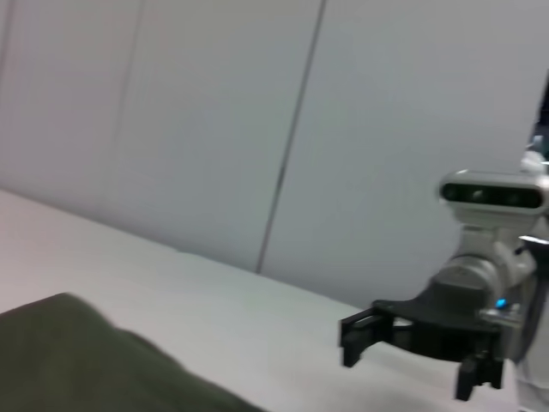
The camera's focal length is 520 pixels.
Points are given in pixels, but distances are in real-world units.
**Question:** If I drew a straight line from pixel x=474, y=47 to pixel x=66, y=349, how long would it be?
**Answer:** about 75.7 cm

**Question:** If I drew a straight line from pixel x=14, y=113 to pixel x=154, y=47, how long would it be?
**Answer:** about 35.5 cm

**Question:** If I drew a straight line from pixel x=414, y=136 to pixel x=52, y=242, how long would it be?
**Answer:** about 59.4 cm

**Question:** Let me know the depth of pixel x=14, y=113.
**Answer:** about 111.9 cm

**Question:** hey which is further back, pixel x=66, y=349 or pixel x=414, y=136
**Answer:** pixel x=414, y=136

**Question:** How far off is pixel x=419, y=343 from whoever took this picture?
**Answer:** about 38.2 cm

